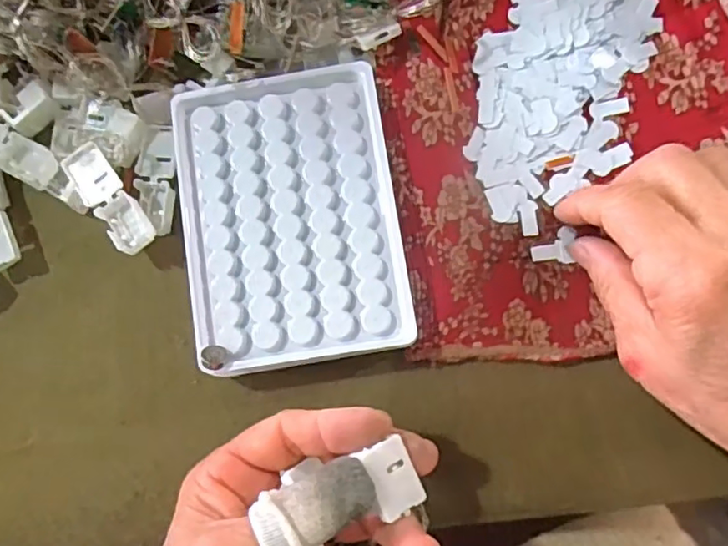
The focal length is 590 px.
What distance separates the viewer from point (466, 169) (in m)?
0.280

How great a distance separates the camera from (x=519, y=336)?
270mm

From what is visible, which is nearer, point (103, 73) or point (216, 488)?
point (216, 488)

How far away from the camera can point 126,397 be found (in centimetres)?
27.6

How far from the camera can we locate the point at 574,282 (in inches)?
10.88

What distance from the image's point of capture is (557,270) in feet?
0.914

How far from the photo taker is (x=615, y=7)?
286 mm

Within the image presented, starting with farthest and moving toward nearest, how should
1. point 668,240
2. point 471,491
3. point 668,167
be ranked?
point 471,491
point 668,167
point 668,240

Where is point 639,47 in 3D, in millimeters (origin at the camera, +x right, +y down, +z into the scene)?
(128, -105, 286)

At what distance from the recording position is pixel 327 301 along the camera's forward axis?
0.259 metres

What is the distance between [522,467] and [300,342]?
0.113 m

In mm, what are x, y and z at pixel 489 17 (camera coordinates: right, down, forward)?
(61, -124, 295)

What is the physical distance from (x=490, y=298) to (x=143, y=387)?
0.168 metres

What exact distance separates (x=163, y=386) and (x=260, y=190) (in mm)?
104

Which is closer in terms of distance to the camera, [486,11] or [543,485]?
[543,485]

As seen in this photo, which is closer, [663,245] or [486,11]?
[663,245]

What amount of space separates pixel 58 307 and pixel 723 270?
28.3cm

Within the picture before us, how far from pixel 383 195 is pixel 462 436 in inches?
4.50

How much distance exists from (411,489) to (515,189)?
0.143 metres

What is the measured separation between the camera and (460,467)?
0.872 ft

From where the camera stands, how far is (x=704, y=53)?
28.4cm

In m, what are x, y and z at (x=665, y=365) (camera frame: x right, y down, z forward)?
(0.110, 0.034, 0.227)

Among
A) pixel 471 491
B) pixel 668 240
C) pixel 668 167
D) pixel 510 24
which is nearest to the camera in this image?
pixel 668 240
